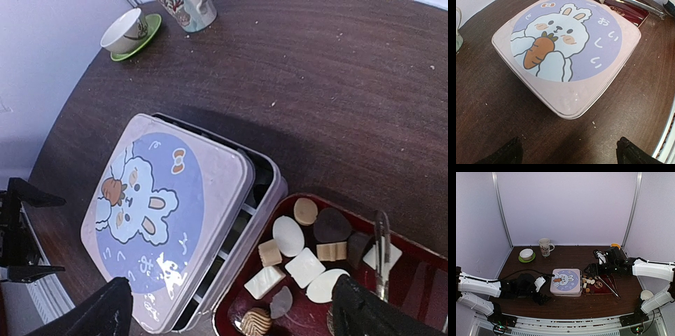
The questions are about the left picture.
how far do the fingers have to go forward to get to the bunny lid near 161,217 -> 9.9cm
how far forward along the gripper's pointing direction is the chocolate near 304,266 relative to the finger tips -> 7.4cm
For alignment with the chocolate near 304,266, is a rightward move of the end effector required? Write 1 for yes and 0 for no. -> 1
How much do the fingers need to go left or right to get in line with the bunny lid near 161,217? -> 5.9cm to the left
